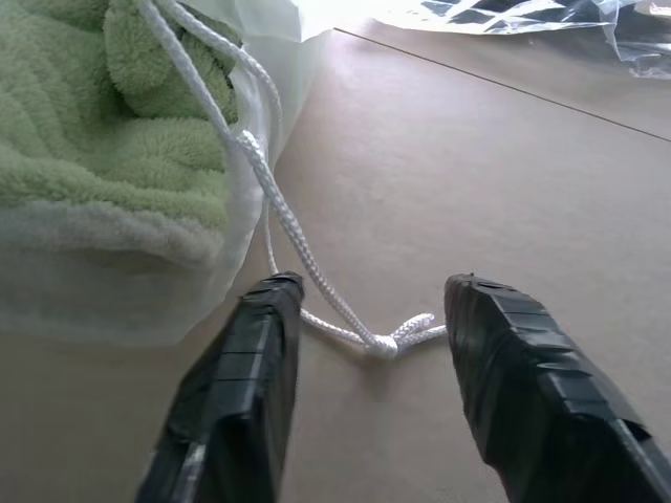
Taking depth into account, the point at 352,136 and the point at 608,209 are 0.141 metres apart.
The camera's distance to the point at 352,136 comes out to 0.234 metres.
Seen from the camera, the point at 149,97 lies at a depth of 0.122 metres.
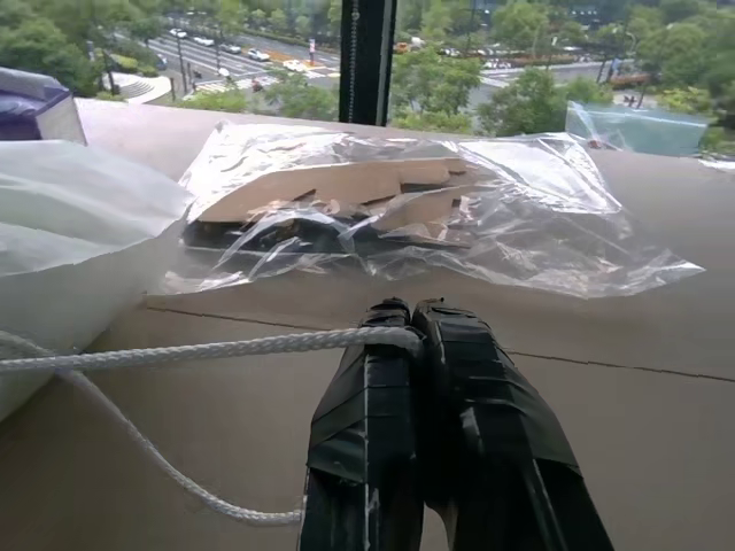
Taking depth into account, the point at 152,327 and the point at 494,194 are 0.229 metres apart.
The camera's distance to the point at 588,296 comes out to 0.256 metres.
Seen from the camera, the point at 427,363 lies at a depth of 0.073 metres.
